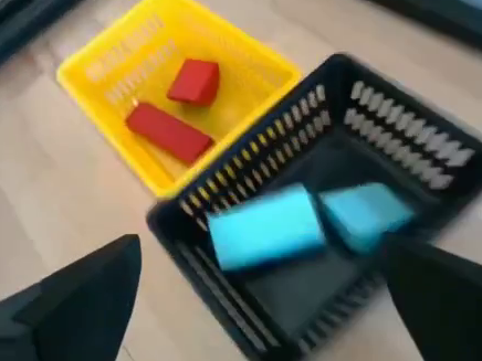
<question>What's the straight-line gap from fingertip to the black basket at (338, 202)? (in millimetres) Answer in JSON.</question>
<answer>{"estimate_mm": 108}</answer>
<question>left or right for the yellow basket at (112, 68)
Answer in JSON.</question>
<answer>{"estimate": "left"}</answer>
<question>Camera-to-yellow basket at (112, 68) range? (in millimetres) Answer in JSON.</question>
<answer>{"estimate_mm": 280}</answer>
